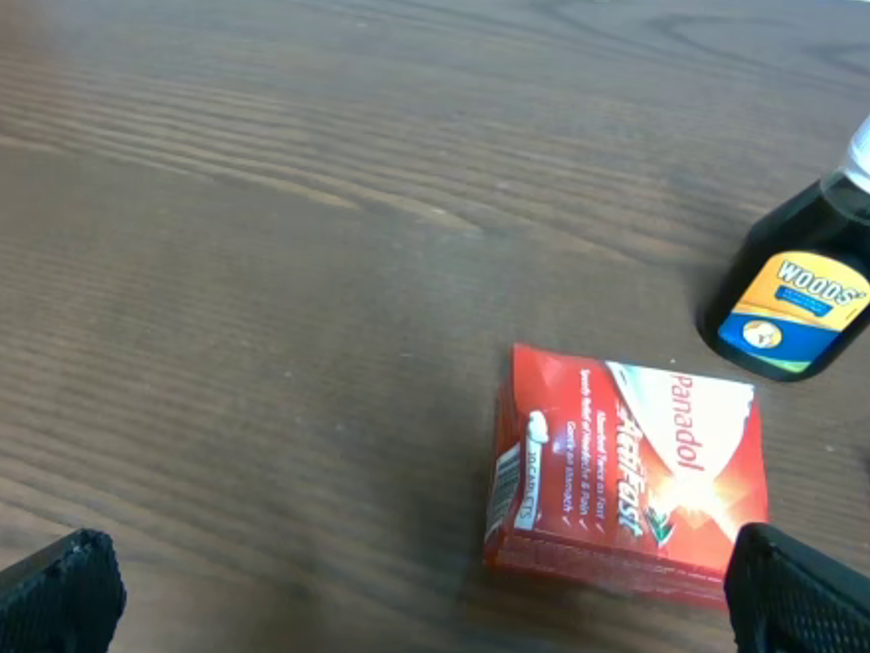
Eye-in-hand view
If the red box located at (629, 489) were dragged vertically to the bottom of the photo, would the bottom-left quarter contain it?
no
Which vertical edge of the frame is the closest one to the red box located at (629, 489), left or right?
right
